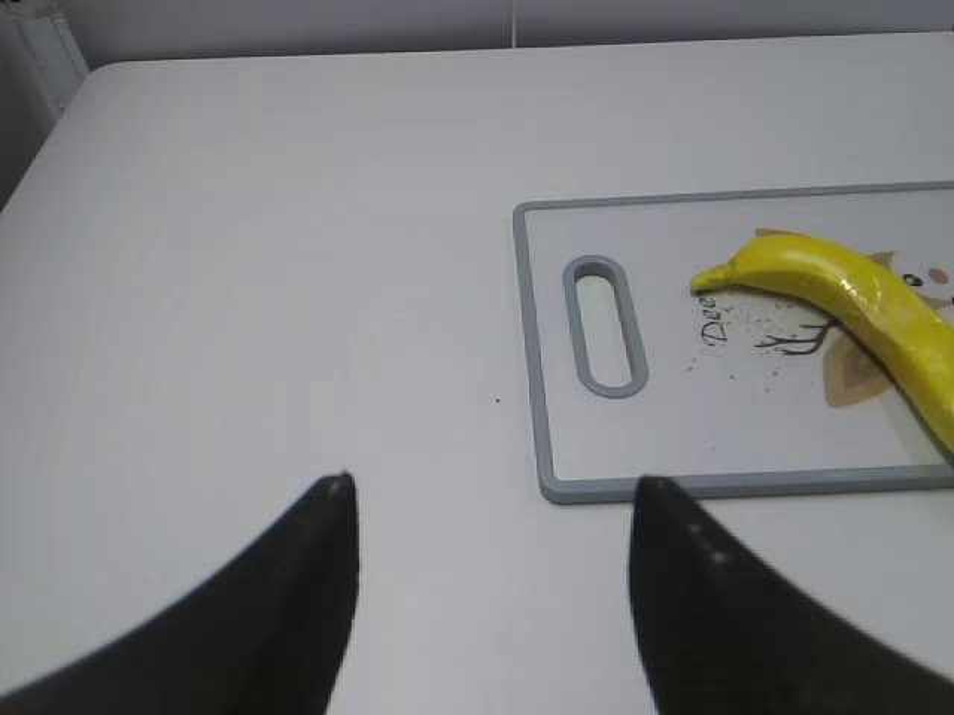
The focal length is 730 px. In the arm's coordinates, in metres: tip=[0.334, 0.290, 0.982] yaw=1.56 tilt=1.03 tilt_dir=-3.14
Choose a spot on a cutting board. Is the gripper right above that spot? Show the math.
Cutting board: pixel (734, 393)
Spot straight below the gripper: below the image
Gap right in the image: about 0.131 m
Gap up in the image: about 0.178 m
Image right, in the arm's axes = (cos(yaw), sin(yaw)) = (cos(1.56), sin(1.56)) = (0.011, 1.000)
Image up, in the arm's axes = (-sin(yaw), cos(yaw)) = (-1.000, 0.011)
Move = gap right * image right + gap up * image up = 0.131 * (0.011, 1.000) + 0.178 * (-1.000, 0.011) = (-0.177, 0.133) m
Target = tip + move = (0.334, 0.290) + (-0.177, 0.133) = (0.157, 0.423) m
Distance to move = sqrt((-0.177)^2 + 0.133^2) = 0.221 m
Lined up (within 0.02 m)? 0.221 >= 0.02, so no
